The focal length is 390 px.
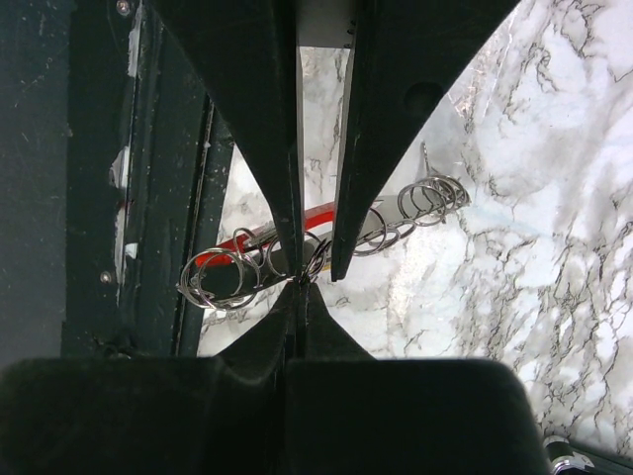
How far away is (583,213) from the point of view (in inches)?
11.03

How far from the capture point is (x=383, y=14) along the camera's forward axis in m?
0.061

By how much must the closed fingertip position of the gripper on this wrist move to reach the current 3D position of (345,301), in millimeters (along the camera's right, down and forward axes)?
(29, 34, 191)

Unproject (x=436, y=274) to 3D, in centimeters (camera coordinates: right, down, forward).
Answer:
(9.6, 2.8, 31.6)

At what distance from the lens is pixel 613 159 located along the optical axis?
0.874 feet

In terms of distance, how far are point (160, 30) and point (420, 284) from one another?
291 mm

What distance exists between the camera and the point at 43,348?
42.9cm

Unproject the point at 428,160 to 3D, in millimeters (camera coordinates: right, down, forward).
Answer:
(82, -59, 291)

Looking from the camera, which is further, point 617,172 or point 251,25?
point 617,172

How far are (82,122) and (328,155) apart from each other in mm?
220

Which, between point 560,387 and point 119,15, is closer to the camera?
point 119,15

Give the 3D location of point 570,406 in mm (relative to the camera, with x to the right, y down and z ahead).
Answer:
(214, 142, 327)

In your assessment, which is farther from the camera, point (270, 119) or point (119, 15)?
point (119, 15)

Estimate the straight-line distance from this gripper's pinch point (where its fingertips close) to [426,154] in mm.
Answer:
185

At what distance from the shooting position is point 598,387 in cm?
31.7

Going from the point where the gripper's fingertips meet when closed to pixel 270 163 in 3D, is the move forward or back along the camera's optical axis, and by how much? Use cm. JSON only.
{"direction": "back", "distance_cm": 5.3}

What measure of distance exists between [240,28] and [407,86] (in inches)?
1.28

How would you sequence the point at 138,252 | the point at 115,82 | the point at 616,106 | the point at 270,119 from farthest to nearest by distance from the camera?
1. the point at 138,252
2. the point at 115,82
3. the point at 616,106
4. the point at 270,119

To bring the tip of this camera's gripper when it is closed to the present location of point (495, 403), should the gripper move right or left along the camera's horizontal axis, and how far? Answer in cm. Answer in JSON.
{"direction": "right", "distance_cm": 2.0}

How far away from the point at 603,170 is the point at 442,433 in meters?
0.312

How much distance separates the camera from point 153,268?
0.372 m

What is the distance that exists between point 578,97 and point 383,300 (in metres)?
0.204

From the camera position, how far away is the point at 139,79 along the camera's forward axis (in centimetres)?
31.6

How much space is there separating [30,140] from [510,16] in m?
0.409

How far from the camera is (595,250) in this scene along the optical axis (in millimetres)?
286

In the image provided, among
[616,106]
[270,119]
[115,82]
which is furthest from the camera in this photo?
[115,82]

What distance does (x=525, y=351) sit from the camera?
0.321 metres
